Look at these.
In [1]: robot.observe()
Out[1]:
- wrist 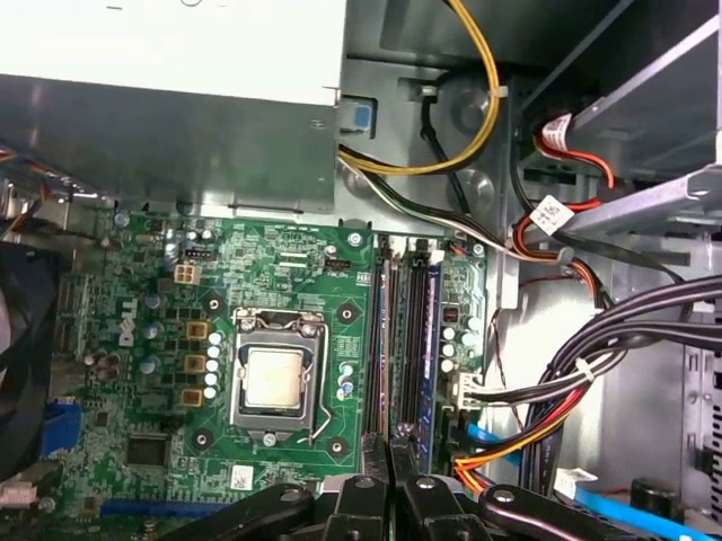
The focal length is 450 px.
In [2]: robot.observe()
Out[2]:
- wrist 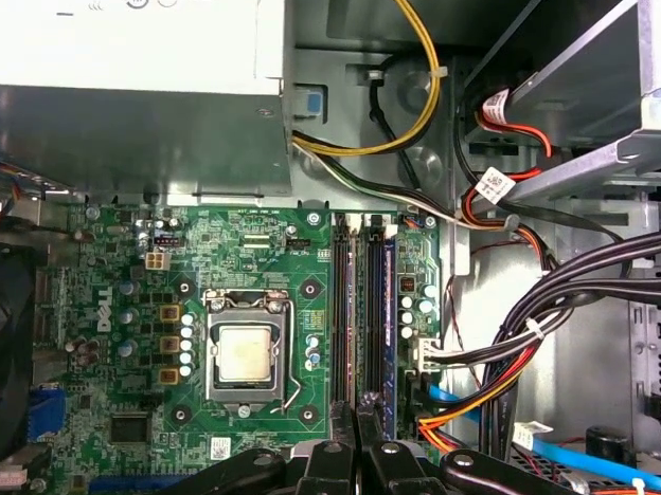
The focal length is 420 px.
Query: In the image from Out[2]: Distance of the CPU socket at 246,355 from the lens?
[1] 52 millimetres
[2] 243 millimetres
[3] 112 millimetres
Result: 2
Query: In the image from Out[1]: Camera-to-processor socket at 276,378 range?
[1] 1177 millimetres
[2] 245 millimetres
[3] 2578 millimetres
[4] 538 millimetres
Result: 2
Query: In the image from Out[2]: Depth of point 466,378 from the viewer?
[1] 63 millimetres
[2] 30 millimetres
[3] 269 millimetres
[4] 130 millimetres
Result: 3
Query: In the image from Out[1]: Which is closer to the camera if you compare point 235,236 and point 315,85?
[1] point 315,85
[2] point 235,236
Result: 1
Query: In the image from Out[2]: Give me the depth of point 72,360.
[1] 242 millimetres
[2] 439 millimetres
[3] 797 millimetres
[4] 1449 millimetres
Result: 1
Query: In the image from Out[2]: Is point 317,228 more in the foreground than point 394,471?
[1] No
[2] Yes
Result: 1
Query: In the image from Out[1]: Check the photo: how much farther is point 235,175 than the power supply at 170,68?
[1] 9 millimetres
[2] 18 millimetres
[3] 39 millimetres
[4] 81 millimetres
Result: 4
